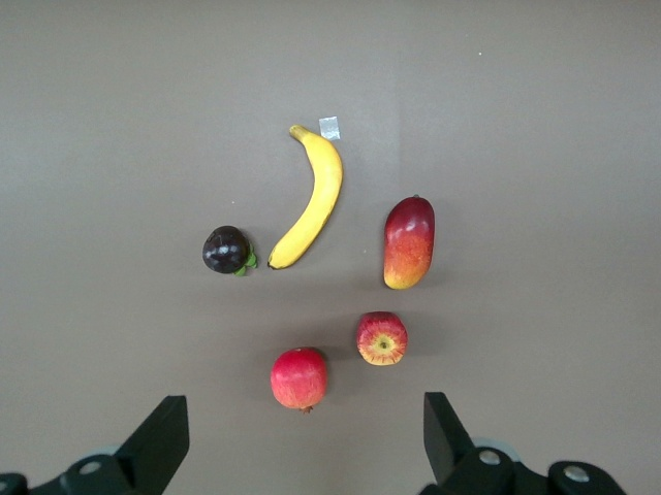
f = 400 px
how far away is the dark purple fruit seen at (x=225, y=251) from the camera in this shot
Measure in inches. The distance between the lens and the dark purple fruit seen at (x=225, y=251) is 19.8 in.
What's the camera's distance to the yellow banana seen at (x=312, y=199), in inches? Seen from the camera, the yellow banana seen at (x=312, y=199) lies at a depth of 20.2 in.
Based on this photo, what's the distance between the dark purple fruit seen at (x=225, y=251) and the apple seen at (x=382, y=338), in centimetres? The Euclidean distance from the dark purple fruit seen at (x=225, y=251) to the apple seen at (x=382, y=338) measures 22.8 cm.
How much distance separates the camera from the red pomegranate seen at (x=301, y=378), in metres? Measured from the camera, the red pomegranate seen at (x=301, y=378) is 0.514 m away.
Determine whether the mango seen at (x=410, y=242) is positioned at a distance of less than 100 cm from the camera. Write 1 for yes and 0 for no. 1
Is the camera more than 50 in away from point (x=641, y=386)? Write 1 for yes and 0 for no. 0
